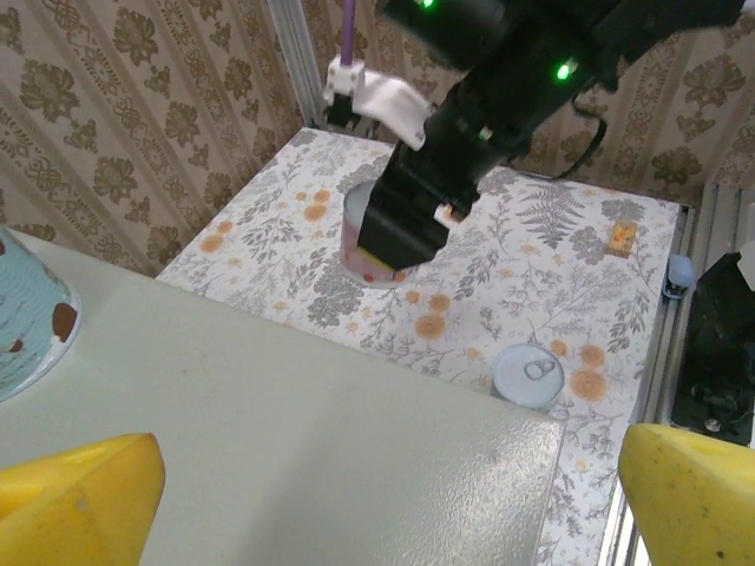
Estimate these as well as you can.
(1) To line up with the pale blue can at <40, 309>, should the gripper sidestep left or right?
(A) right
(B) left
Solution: B
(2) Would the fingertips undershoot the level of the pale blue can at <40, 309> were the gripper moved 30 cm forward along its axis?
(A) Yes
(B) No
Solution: B
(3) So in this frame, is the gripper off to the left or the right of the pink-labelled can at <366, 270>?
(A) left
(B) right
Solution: B
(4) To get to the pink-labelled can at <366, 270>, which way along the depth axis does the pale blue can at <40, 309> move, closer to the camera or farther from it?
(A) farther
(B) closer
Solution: A
